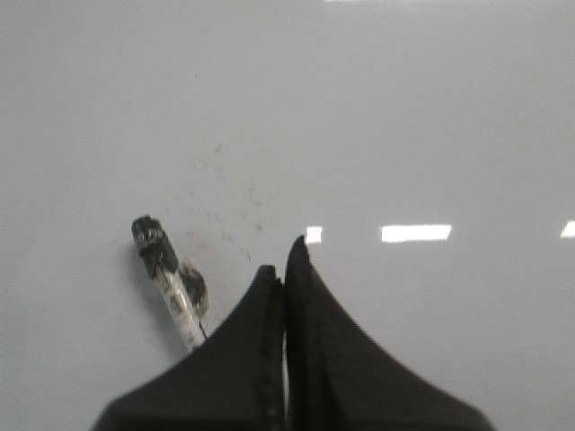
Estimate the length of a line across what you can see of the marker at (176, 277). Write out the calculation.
True span ≈ 3.2 cm
Endpoints: (157, 288), (195, 268)
Span in pixels = √((195 - 157)² + (288 - 268)²) = 43 px
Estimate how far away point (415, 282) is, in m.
0.328
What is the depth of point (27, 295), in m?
0.315
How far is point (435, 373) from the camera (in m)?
0.320
